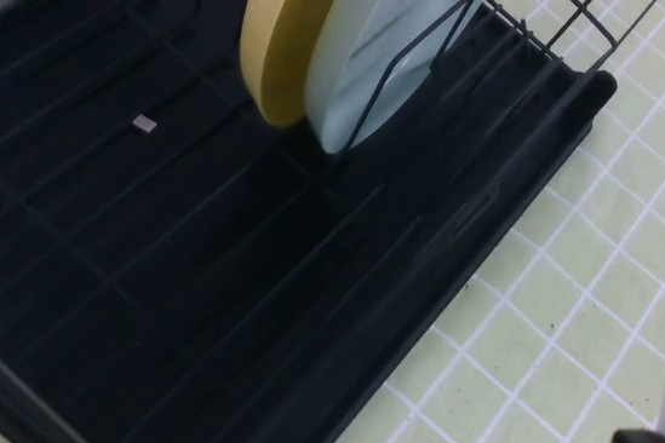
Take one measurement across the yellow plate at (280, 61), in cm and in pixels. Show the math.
Physical size ≈ 3.3 cm
Opposite edges: (239, 47), (308, 64)
Size in the image = sqrt((308 - 239)^2 + (64 - 47)^2) = 71 px
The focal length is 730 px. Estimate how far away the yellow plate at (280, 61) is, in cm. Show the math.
Depth = focal length * physical size / size in the image = 730 * 3.3 / 71 = 33.9 cm
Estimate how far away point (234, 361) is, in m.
0.366
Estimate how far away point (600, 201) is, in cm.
50.9
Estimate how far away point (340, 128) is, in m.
0.390
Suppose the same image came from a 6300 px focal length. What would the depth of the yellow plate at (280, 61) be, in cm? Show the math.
Depth = focal length * physical size / size in the image = 6300 * 3.3 / 71 = 292.8 cm
